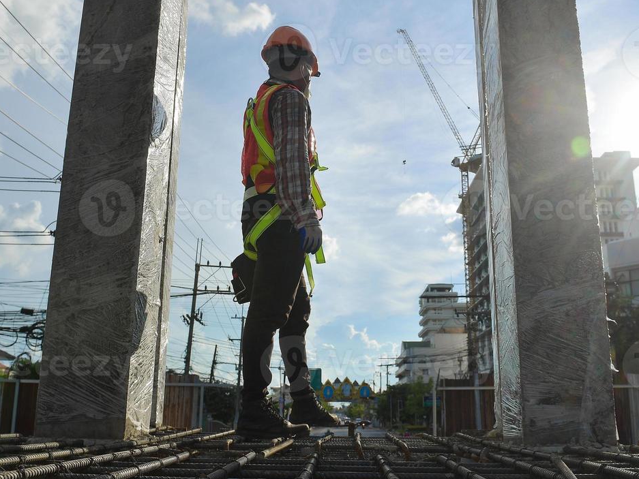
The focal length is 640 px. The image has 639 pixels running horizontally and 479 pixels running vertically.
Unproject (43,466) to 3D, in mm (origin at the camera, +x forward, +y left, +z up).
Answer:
(2300, 976, -803)

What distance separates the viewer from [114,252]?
14.0 ft

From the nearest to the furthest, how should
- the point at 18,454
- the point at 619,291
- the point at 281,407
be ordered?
the point at 18,454, the point at 281,407, the point at 619,291

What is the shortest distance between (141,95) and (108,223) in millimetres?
940

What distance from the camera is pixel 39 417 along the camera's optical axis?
162 inches

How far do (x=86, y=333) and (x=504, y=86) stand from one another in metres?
3.34

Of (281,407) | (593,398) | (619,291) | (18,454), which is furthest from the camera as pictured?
(619,291)

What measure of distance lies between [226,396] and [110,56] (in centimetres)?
5383

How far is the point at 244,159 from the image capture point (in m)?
4.58

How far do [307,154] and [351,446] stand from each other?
6.08 feet

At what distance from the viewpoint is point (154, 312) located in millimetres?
4591

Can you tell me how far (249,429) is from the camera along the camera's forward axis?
4.01 metres

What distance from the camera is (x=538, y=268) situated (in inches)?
167

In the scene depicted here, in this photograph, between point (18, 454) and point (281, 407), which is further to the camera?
point (281, 407)

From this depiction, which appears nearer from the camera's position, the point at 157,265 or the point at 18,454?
the point at 18,454

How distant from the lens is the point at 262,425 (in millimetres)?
4025

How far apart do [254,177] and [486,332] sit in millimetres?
71531

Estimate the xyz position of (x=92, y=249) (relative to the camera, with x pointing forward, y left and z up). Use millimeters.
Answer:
(4279, 1505, -62)

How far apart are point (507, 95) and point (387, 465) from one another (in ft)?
9.54

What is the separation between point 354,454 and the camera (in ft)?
11.0

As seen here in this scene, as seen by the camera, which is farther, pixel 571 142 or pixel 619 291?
pixel 619 291

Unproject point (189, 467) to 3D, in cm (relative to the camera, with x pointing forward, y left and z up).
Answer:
(259, 52, -91)

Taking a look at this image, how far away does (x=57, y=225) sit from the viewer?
4385mm
